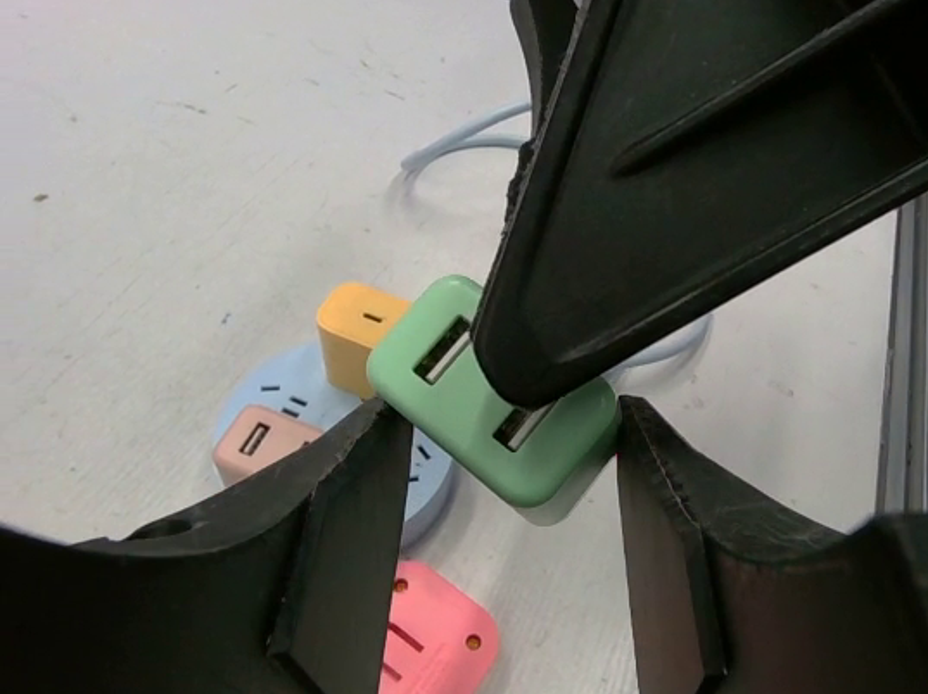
Suppose the round light-blue power strip and the pink plug at (x=443, y=637) switched positions. On which side of the pink plug at (x=443, y=637) would the round light-blue power strip then be, left or right? -> Right
A cursor meant for the round light-blue power strip was placed on the pink plug at (x=443, y=637) by mistake. Which direction, as seen in this photo, corrects it: left or right? -> Left
